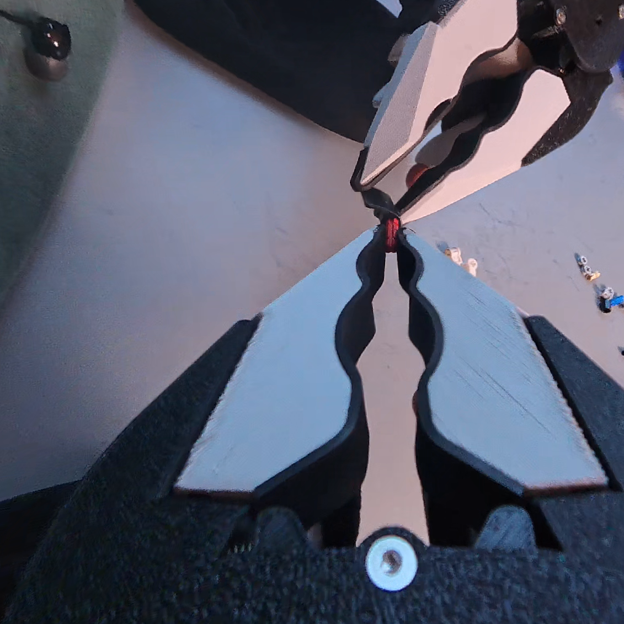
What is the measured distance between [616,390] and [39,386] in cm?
18.7

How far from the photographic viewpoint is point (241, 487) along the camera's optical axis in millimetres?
69

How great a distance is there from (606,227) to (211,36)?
1.122 ft

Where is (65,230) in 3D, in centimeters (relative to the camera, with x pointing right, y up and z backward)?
(-9.7, 3.6, -20.4)

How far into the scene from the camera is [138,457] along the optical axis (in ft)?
0.25

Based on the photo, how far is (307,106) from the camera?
0.26 metres

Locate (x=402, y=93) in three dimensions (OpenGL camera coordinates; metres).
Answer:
(0.033, 0.080, -0.151)

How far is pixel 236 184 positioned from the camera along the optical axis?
0.782ft

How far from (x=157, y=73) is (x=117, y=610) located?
25.1 cm

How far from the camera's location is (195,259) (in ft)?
0.72

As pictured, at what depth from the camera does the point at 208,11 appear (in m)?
0.24

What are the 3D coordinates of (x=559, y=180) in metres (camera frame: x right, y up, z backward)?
(0.217, 0.117, -0.347)

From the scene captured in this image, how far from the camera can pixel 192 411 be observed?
82mm

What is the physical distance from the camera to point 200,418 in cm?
8.0

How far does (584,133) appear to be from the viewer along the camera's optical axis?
390 millimetres

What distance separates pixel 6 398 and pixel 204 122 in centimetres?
15.3
